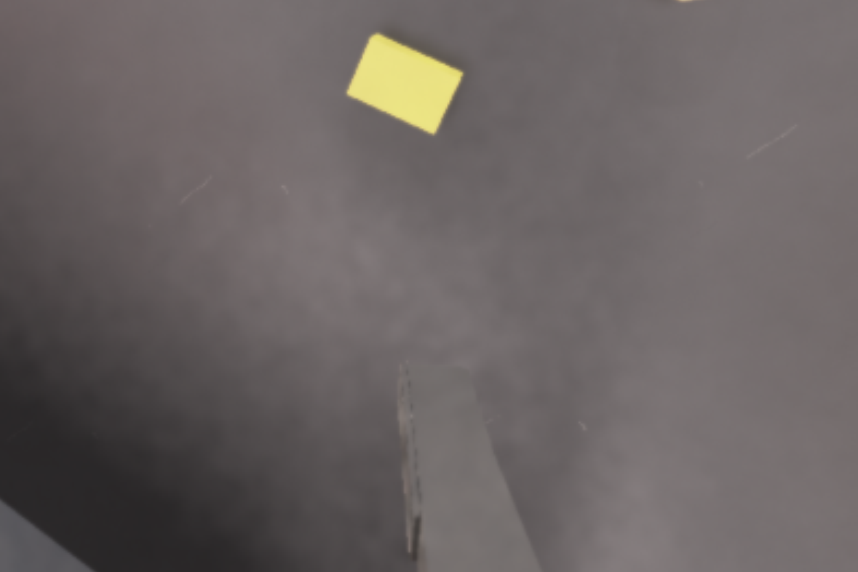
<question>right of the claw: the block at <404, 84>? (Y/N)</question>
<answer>Y</answer>
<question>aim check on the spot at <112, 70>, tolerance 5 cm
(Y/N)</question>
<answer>N</answer>
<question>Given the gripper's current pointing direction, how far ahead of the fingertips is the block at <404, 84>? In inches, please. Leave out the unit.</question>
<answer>10</answer>
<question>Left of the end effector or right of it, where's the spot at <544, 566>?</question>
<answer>right</answer>
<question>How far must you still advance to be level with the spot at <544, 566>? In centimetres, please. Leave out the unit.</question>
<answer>19</answer>
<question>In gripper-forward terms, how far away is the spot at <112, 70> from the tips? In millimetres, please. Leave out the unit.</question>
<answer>286</answer>
